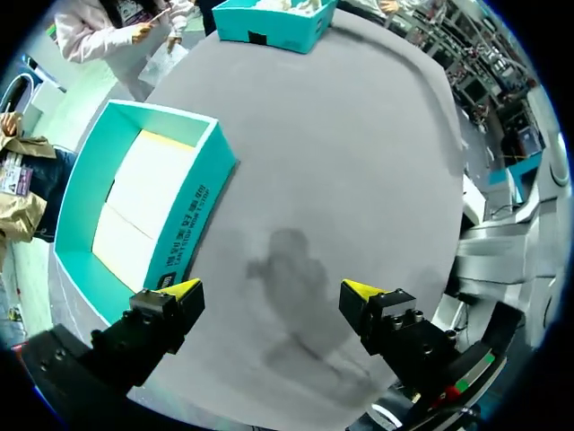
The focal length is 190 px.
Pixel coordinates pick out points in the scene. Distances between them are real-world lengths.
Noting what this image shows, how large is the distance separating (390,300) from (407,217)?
1.216ft

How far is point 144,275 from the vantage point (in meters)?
0.19

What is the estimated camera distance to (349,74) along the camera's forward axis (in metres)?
0.40

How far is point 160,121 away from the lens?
0.862 feet

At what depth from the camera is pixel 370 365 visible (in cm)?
31.4

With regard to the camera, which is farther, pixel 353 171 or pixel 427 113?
pixel 427 113

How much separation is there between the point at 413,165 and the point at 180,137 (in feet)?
1.74

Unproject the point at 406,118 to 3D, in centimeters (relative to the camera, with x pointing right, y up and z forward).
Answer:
(35.2, 26.9, 39.5)

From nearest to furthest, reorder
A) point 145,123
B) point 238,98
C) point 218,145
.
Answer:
1. point 218,145
2. point 145,123
3. point 238,98

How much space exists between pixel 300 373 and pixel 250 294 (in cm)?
22.5

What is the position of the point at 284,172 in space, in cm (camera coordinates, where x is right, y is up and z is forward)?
(0.7, 8.1, 35.6)

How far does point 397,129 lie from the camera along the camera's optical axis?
387mm

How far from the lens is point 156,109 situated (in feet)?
0.71

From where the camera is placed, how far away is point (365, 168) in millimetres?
366

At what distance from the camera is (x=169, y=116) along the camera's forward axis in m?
0.23

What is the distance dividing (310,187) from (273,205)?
0.255 feet

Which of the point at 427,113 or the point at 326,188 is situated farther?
the point at 427,113

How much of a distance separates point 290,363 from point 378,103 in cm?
66.0

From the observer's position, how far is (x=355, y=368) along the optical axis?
1.027ft

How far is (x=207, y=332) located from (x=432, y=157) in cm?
70.0

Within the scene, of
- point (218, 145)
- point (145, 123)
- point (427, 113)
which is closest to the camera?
point (218, 145)

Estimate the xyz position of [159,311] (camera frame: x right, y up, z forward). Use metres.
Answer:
(-0.052, -0.041, 0.061)
